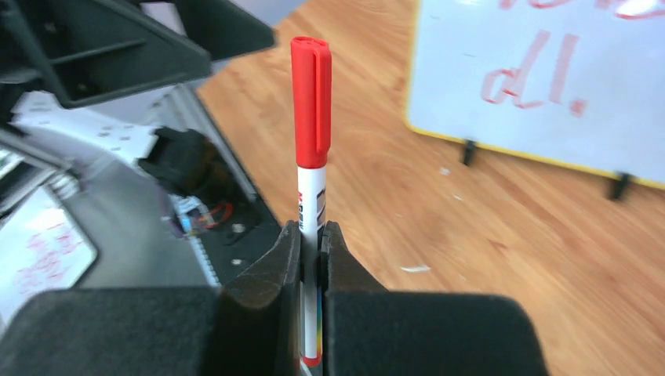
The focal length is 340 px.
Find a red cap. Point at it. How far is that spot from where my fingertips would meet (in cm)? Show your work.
Where the fingertips would meet: pixel (315, 230), depth ~ 14.9 cm
Red cap: pixel (310, 51), depth ~ 10.2 cm
Ahead = object depth - fingertip depth = 10.2 - 14.9 = -4.7 cm
Right of the fingertips ~ 0.0 cm
Down from the fingertips ~ -6.0 cm
Total distance = sqrt(ahead**2 + right**2 + down**2) = sqrt((-4.7)**2 + 0.0**2 + (-6.0)**2) = 7.6 cm
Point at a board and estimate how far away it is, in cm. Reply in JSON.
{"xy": [536, 80], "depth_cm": 35.5}
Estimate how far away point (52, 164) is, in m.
0.684
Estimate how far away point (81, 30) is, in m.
0.175
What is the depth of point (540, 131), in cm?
37.6
